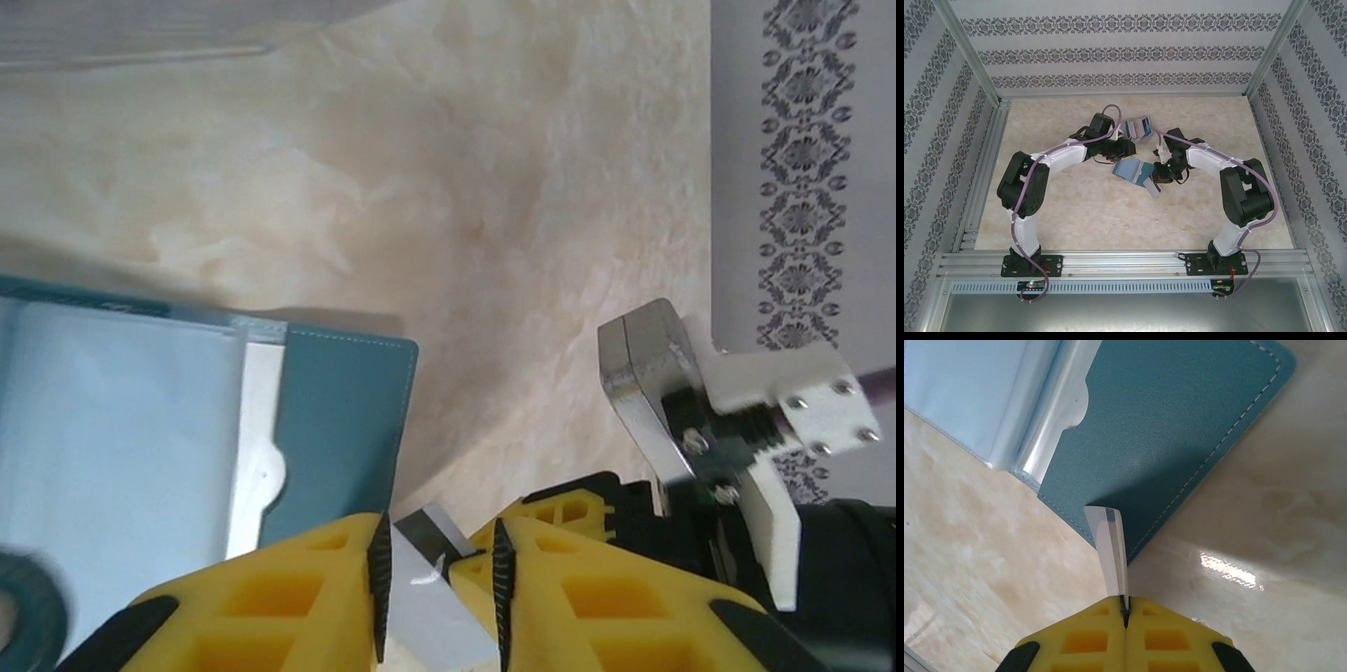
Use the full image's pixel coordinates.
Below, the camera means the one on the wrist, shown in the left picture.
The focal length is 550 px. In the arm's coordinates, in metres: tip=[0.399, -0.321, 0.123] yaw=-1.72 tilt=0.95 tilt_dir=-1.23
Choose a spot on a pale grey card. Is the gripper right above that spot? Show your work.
Pale grey card: at (431, 616)
Going straight down, the gripper lands at: (165, 442)
Error right in the picture ≈ 0.093 m
Error up in the picture ≈ -0.085 m
Picture right, in the arm's axes = (cos(yaw), sin(yaw)) = (cos(-1.72), sin(-1.72)) = (-0.149, -0.989)
Picture up, in the arm's axes = (-sin(yaw), cos(yaw)) = (0.989, -0.149)
Move = error right × picture right + error up × picture up = 0.093 × (-0.149, -0.989) + (-0.085) × (0.989, -0.149) = (-0.098, -0.079) m
New position = tip + move = (0.399, -0.321) + (-0.098, -0.079) = (0.301, -0.400) m
Distance to move = √((-0.098)² + (-0.079)²) = 0.126 m
Lined up (within 0.02 m)? 0.126 ≥ 0.02, so no
